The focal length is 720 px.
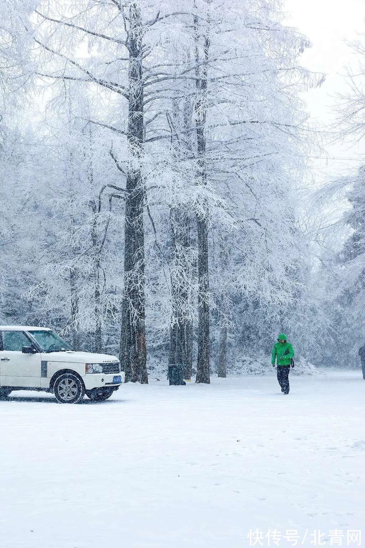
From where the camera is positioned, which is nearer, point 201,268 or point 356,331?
point 201,268

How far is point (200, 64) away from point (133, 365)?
9.54 m

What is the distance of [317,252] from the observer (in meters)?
28.7

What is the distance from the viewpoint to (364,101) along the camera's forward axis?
2703cm

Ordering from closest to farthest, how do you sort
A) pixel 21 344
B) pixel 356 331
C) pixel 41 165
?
pixel 21 344
pixel 41 165
pixel 356 331

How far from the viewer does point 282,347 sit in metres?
20.0

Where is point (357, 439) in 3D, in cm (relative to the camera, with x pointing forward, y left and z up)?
(1040, -252, -239)

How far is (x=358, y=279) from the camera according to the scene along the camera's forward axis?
3023 centimetres

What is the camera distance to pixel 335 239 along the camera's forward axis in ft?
96.0

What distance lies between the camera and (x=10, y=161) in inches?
1300

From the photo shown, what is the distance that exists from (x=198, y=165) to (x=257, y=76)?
325cm

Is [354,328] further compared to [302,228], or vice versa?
[354,328]

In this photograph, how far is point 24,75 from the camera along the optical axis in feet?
66.6

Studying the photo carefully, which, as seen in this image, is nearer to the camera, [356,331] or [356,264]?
[356,264]

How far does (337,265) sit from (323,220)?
1215cm

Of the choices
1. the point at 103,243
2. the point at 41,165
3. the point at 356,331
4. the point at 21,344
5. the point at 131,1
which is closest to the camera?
the point at 21,344

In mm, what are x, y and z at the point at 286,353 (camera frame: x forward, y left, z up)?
(20016, -2877, -2214)

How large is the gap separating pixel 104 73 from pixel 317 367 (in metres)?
44.6

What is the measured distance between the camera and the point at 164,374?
4347 centimetres

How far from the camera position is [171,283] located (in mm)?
22391

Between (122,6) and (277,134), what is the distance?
629cm

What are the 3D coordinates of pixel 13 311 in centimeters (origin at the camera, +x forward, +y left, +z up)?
(3794, 889, -198)

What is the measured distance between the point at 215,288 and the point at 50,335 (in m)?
10.0
